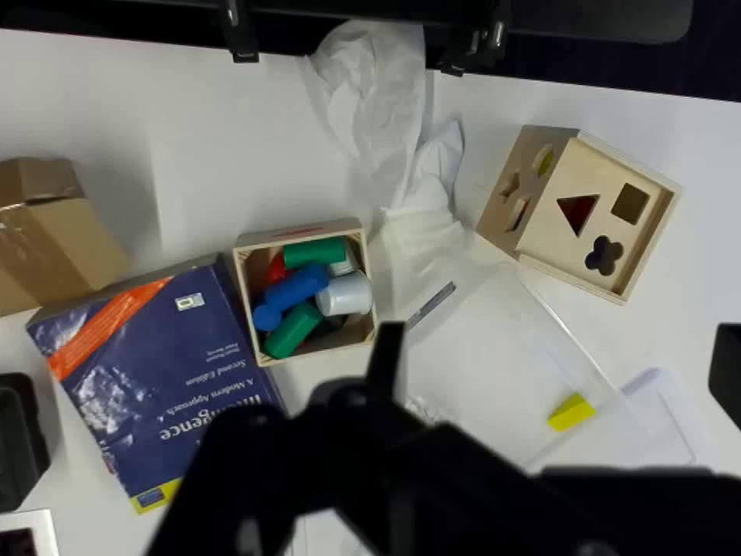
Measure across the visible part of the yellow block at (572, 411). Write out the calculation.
Real size ≈ 6.3 cm
Endpoints: (554, 430), (585, 399)
Size in the image = √((585 - 554)² + (430 - 399)²) = 44 px
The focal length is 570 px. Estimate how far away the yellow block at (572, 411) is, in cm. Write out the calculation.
Depth = focal length × real size / size in the image = 570 × 6.3 / 44 = 81.6 cm
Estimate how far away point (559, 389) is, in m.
0.796
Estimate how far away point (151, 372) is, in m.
0.601
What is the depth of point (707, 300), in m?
0.823
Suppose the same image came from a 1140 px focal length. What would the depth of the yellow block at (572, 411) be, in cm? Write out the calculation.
Depth = focal length × real size / size in the image = 1140 × 6.3 / 44 = 163.2 cm
